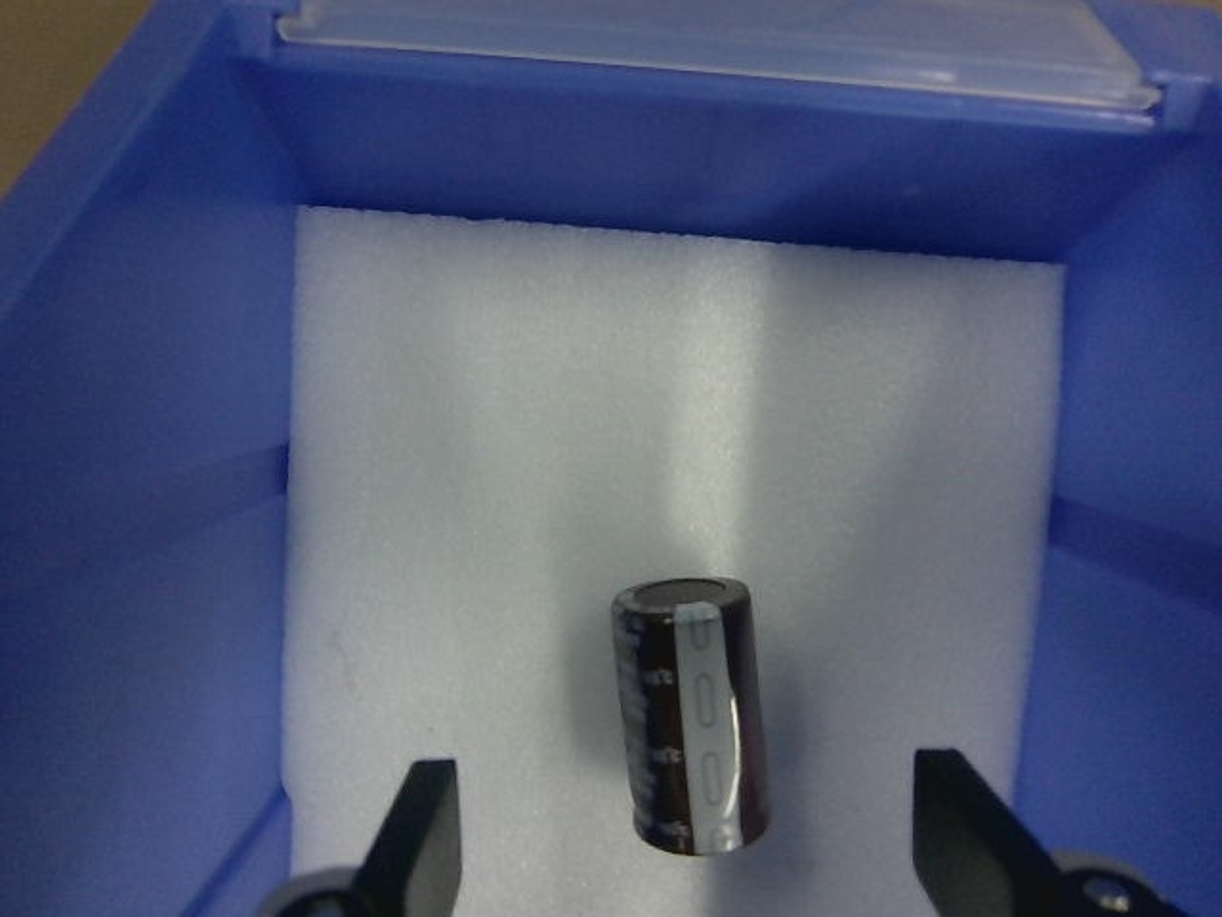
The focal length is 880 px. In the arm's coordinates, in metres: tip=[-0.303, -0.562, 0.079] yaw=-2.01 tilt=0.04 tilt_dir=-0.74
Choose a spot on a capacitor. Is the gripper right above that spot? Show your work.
Capacitor: pixel (684, 635)
Going straight down, the gripper lands at: (673, 740)
Error right in the image ≈ 0.003 m
Error up in the image ≈ 0.022 m
Image right, in the arm's axes = (cos(yaw), sin(yaw)) = (cos(-2.01), sin(-2.01)) = (-0.425, -0.905)
Image up, in the arm's axes = (-sin(yaw), cos(yaw)) = (0.905, -0.425)
Move = error right × image right + error up × image up = 0.003 × (-0.425, -0.905) + 0.022 × (0.905, -0.425) = (0.019, -0.012) m
Target = tip + move = (-0.303, -0.562) + (0.019, -0.012) = (-0.284, -0.574) m
Distance to move = √(0.019² + (-0.012)²) = 0.022 m
Lined up (within 0.02 m)? 0.022 ≥ 0.02, so no
